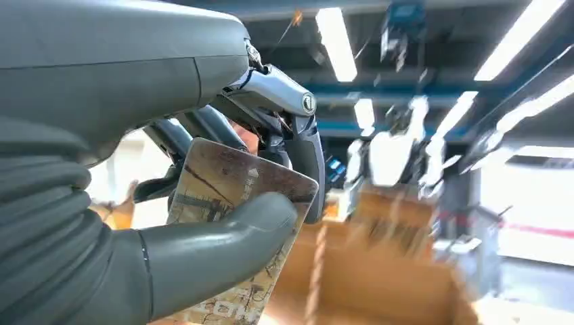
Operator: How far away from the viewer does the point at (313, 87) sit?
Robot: It's 408.9 cm away.
